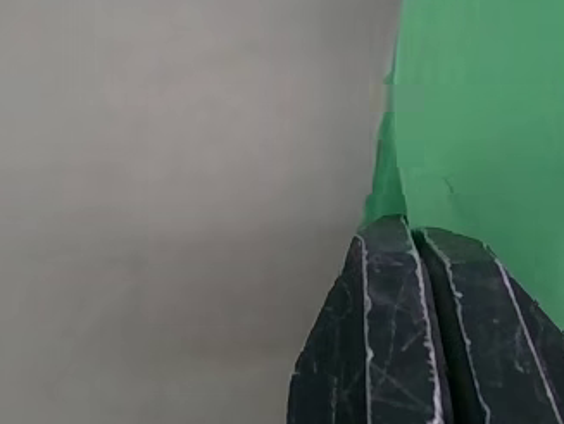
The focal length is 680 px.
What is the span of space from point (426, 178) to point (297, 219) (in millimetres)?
22

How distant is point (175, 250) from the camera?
0.110m

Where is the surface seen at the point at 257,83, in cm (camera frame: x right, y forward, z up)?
(-0.4, 12.6, 2.4)

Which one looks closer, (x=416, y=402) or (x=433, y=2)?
(x=416, y=402)

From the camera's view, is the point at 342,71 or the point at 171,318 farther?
the point at 342,71

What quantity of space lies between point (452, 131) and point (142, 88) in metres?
0.058

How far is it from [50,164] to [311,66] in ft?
0.160

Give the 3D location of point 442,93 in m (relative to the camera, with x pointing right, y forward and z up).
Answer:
(0.028, 0.114, 0.020)

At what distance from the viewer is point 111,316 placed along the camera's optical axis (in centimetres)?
10.5

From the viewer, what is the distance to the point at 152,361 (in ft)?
0.330

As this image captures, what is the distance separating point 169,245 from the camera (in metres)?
0.111

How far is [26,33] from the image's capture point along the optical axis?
0.139 meters

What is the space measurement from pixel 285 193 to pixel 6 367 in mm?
47

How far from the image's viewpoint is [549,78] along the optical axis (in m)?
0.117

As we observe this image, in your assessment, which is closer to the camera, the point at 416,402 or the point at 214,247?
the point at 416,402

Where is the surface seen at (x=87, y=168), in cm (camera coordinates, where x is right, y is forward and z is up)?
(-3.3, 12.0, 0.8)

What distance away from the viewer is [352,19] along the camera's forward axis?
13.2 cm

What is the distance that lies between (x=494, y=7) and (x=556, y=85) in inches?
0.72

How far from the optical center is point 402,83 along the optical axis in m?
0.116

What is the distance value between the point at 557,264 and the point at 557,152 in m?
0.021

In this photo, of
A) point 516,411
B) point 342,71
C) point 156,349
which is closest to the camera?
point 516,411

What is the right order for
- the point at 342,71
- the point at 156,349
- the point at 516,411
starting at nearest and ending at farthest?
the point at 516,411
the point at 156,349
the point at 342,71

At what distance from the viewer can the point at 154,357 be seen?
10.1 centimetres
